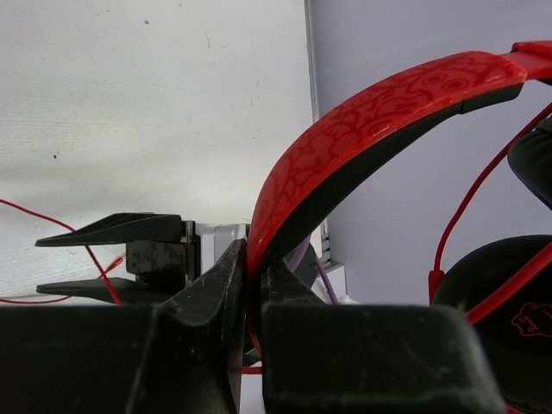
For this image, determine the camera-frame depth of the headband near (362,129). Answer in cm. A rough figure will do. Roughly 9 cm.
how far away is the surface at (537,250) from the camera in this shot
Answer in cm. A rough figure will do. Around 16 cm.
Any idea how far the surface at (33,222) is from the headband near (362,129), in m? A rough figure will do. That's roughly 0.47 m.
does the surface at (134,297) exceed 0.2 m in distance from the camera Yep
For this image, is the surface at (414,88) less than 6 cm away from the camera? Nope
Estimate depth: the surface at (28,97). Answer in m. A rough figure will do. I'd estimate 0.41 m.
